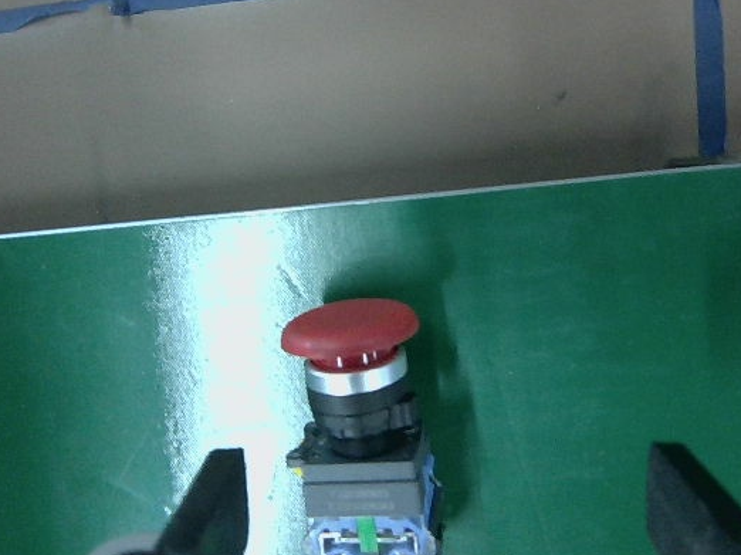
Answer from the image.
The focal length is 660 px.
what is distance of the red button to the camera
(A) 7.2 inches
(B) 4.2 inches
(A)
